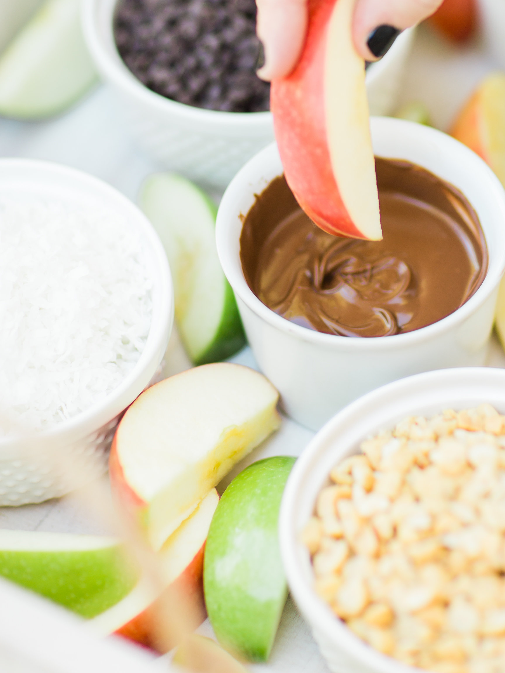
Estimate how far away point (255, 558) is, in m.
0.503
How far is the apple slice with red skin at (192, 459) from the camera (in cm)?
52.0
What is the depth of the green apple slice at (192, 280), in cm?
56.8
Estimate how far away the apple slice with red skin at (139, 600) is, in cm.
50.7
